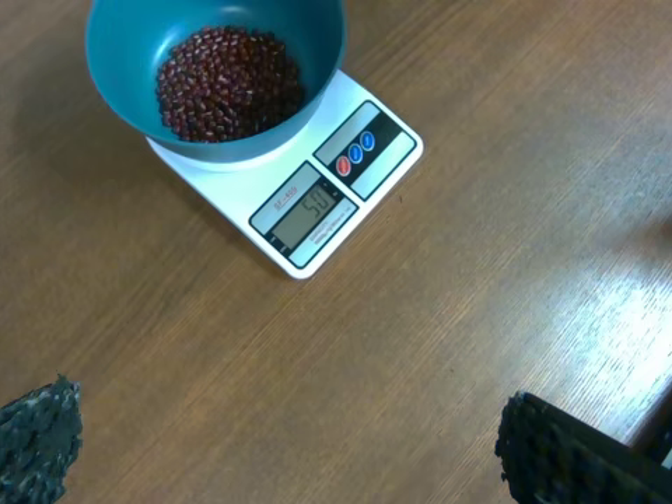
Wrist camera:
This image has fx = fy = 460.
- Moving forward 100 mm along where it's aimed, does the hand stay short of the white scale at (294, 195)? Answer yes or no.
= Yes.
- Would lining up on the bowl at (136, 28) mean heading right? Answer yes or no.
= No.
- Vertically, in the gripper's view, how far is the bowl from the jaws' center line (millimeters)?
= up 74
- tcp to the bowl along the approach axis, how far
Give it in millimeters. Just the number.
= 298
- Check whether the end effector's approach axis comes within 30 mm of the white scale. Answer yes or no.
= No.
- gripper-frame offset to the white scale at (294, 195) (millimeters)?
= left 2, down 42 and forward 262
